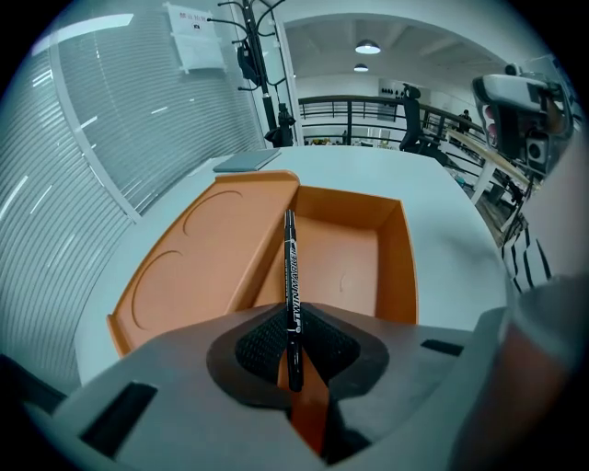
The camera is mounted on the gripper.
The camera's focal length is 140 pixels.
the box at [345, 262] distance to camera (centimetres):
15.8
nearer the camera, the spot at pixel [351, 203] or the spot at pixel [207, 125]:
spot at pixel [351, 203]
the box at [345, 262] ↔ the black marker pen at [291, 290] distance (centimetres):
8.2
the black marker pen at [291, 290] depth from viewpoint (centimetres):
10.8
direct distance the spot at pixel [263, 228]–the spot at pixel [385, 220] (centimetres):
14.9
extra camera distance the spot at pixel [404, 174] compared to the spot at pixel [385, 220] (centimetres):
11.0
